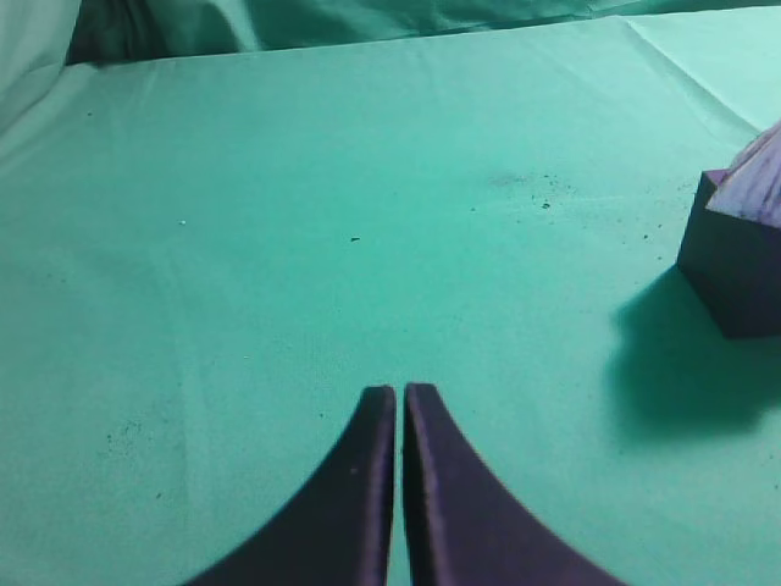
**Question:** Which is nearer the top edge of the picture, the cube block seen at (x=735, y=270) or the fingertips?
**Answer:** The cube block seen at (x=735, y=270) is nearer the top of the picture than the fingertips.

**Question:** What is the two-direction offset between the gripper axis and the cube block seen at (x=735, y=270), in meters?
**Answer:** It's 0.165 meters to the right and 0.033 meters down.

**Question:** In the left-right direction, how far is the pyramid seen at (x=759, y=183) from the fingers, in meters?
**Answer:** Roughly 0.163 meters to the right.

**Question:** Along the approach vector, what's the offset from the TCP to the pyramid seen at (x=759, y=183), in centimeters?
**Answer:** Something like 17.0 centimeters.

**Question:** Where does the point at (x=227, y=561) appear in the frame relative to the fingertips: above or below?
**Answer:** The point at (x=227, y=561) appears below the fingertips in the frame.

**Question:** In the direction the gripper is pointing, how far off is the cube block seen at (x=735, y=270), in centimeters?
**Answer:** Roughly 17.8 centimeters ahead of the tips.

